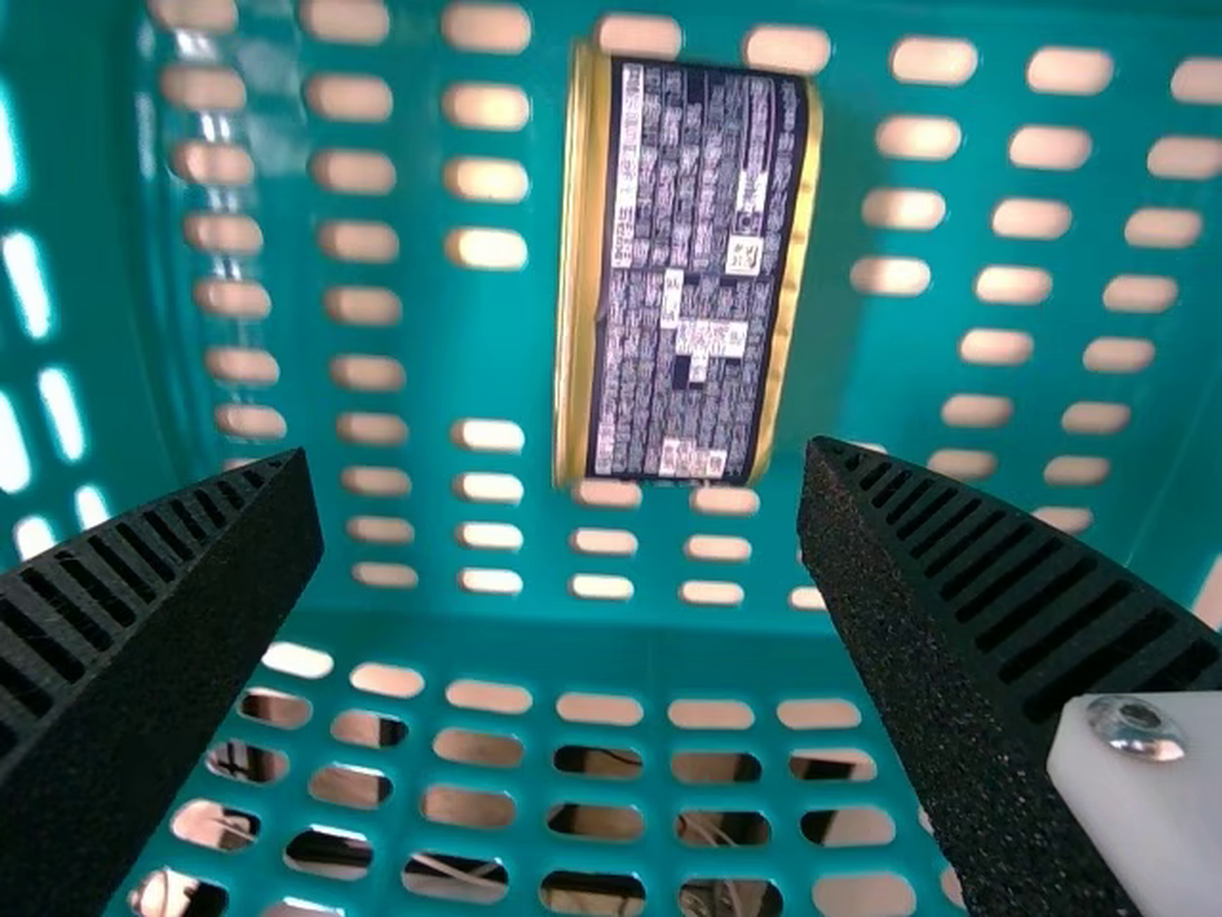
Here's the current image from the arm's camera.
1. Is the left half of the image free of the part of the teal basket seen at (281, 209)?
No.
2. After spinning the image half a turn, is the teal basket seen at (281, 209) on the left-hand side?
No.
